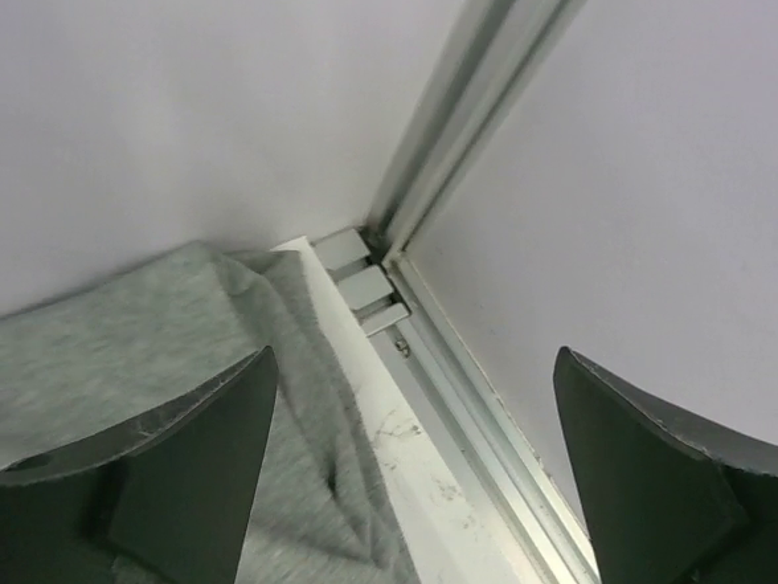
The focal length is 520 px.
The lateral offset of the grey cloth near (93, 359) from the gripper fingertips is 15.7 centimeters left.
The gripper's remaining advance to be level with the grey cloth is 5.8 centimeters.
